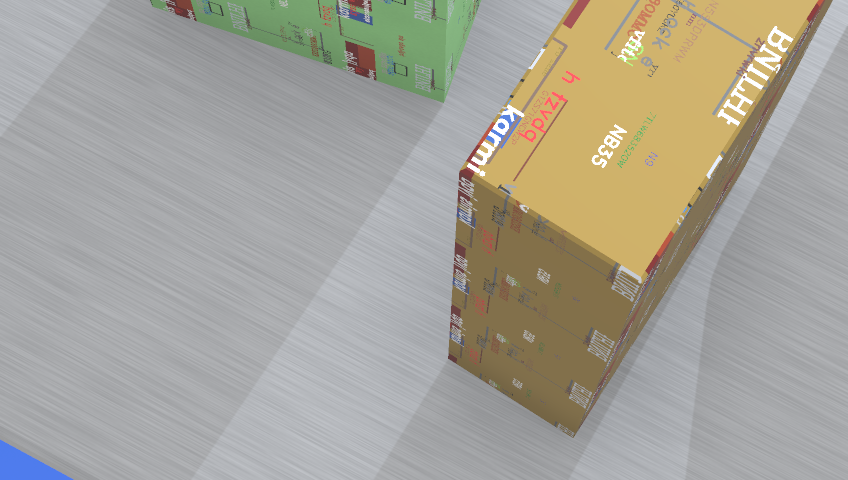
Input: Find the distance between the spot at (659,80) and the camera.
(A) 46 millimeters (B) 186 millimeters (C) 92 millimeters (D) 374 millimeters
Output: (D)
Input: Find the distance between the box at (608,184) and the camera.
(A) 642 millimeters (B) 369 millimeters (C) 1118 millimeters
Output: (B)
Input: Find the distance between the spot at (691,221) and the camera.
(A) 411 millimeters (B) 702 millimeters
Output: (A)
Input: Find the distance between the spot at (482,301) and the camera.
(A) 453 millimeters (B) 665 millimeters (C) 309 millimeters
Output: (A)
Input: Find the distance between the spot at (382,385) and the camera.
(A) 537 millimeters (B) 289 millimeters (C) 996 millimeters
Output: (A)
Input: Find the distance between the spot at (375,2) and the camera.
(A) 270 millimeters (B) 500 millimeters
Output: (B)
